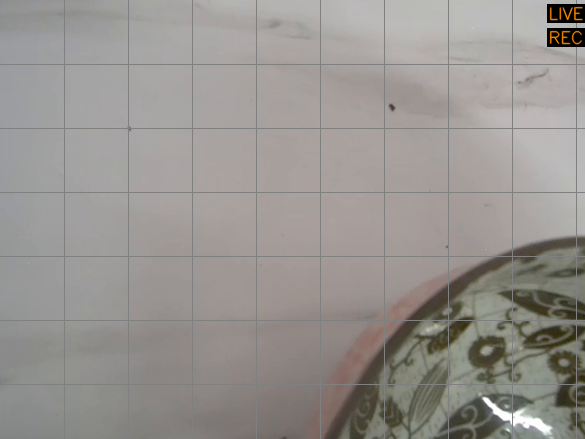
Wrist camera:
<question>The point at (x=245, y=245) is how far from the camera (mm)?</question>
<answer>136 millimeters</answer>
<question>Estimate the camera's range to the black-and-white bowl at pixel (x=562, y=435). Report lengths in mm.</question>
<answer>123 millimeters</answer>
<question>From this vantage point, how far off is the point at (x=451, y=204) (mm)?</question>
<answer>160 millimeters</answer>
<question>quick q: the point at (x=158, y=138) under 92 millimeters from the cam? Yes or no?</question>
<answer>no</answer>
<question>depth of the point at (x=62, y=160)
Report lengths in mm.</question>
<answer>128 millimeters</answer>
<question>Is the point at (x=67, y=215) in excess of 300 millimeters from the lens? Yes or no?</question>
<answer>no</answer>
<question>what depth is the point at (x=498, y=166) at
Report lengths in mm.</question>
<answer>169 millimeters</answer>
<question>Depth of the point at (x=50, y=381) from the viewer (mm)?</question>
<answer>115 millimeters</answer>
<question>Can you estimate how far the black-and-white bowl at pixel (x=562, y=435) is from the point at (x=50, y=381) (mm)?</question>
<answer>142 millimeters</answer>
